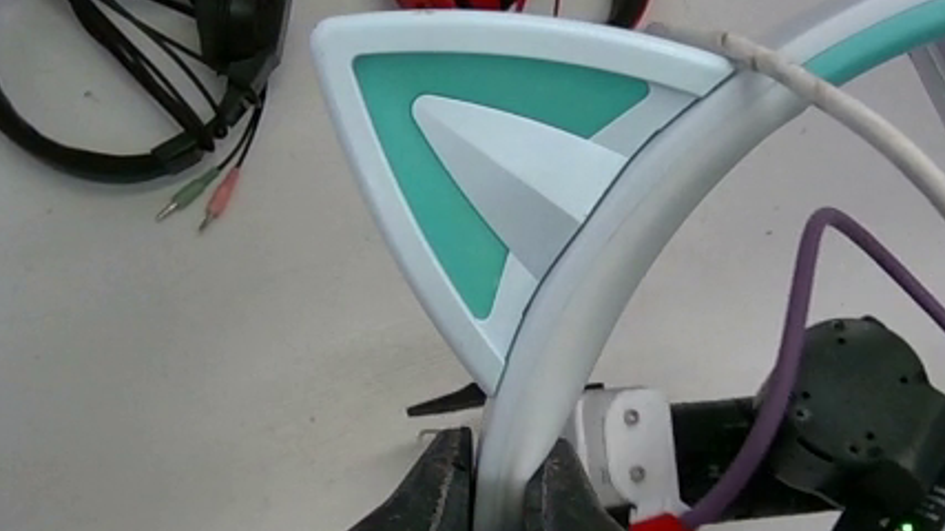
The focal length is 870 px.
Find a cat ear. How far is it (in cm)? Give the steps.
Pixel: (485, 125)
Opposite edges: (330, 20), (589, 214)
Size in the image = √((589 − 330)² + (214 − 20)²) = 324 px
Actual size ≈ 4.3 cm
Distance from the camera = focal length × actual size / size in the image = 870 × 4.3 / 324 = 11.5 cm
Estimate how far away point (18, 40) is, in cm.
52.7
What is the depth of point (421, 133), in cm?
11.7
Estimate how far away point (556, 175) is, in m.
0.117
